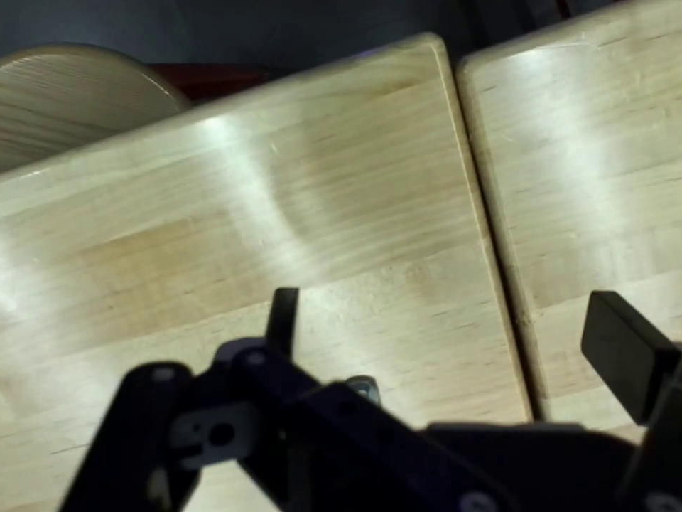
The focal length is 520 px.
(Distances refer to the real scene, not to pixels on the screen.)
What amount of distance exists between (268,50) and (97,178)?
93.0cm

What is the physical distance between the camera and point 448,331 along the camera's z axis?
264 millimetres

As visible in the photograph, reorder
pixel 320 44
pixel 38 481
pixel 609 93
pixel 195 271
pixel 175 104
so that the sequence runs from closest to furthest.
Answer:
1. pixel 609 93
2. pixel 195 271
3. pixel 38 481
4. pixel 175 104
5. pixel 320 44

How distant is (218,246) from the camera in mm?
257

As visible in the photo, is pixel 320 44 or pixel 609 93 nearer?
pixel 609 93

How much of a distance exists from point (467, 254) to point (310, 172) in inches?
3.37

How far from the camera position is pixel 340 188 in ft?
0.809

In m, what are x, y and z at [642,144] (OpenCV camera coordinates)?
(0.137, -0.051, 0.235)

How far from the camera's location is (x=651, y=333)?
0.129m

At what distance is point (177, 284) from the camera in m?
0.263

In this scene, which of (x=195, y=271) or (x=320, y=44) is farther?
(x=320, y=44)

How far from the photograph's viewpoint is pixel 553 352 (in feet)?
0.871

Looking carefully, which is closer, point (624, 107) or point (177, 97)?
point (624, 107)

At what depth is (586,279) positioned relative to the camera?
0.254 m

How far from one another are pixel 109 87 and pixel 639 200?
1.624ft

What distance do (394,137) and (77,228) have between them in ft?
0.526

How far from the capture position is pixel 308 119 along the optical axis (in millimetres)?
239

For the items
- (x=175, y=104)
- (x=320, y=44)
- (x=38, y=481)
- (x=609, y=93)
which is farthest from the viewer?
(x=320, y=44)

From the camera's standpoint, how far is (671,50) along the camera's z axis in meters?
0.223

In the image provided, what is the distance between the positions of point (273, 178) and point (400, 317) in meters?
0.093

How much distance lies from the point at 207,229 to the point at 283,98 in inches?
2.85

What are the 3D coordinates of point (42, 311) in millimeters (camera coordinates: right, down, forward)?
(-153, 29, 271)

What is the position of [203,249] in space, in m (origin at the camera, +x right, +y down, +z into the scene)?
(-0.068, -0.003, 0.258)
